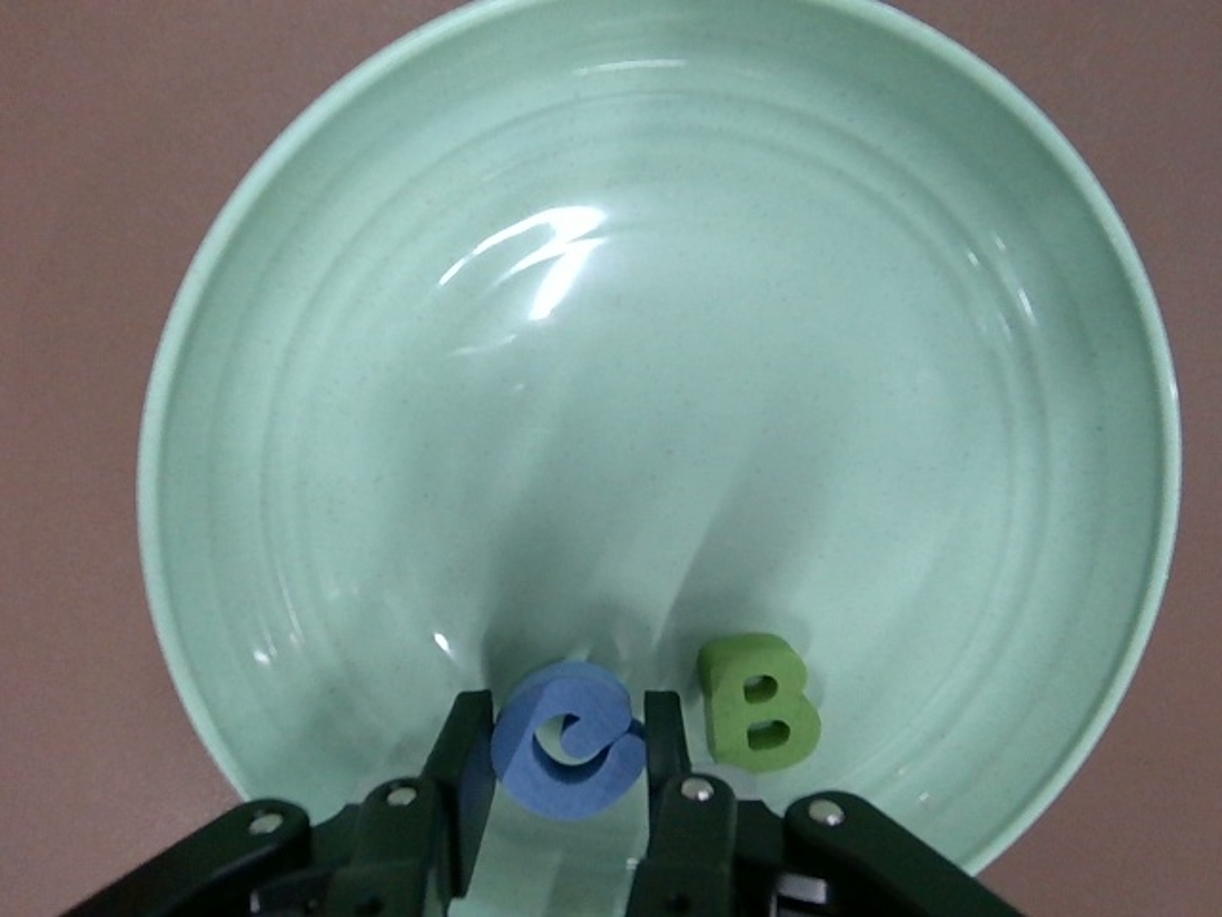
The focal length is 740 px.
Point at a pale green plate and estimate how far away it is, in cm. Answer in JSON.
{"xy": [384, 480], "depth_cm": 15.5}
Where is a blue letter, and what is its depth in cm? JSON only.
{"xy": [568, 738], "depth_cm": 15.0}
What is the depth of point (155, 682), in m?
0.162
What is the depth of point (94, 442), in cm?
15.2
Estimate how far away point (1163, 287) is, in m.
0.166
